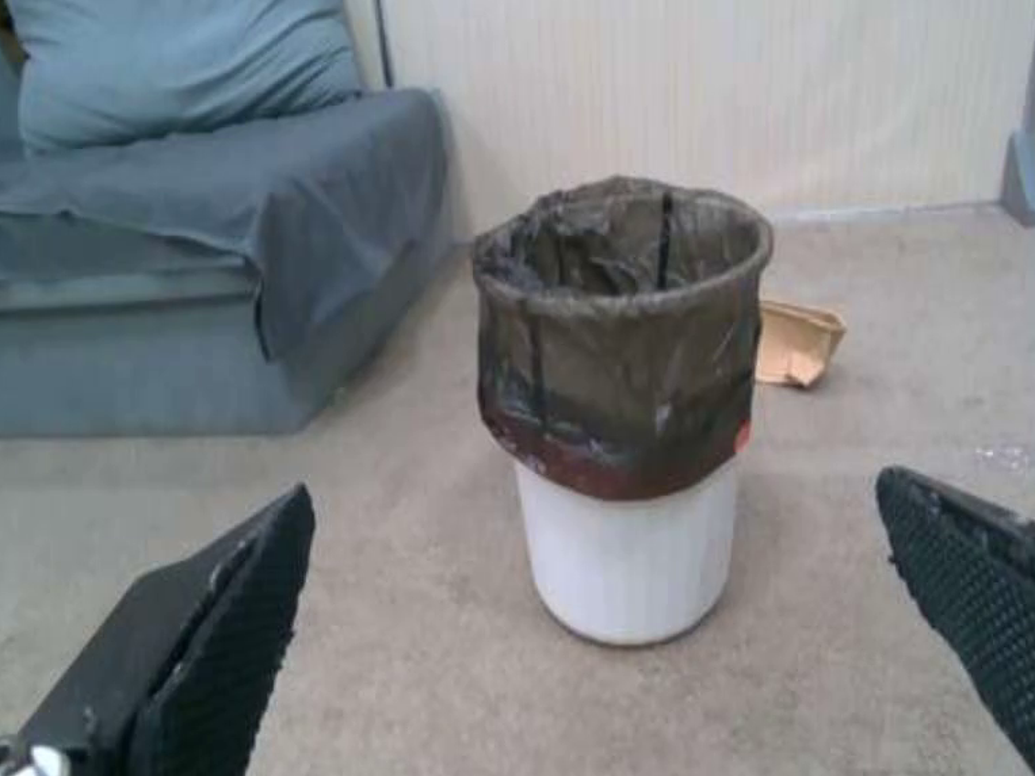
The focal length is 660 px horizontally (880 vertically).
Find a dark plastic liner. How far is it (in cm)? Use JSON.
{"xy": [653, 336], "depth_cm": 42.0}
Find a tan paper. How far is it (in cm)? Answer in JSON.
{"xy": [802, 336], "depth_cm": 90.9}
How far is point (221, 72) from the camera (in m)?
1.316
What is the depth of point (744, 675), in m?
0.544
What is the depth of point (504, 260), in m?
0.559
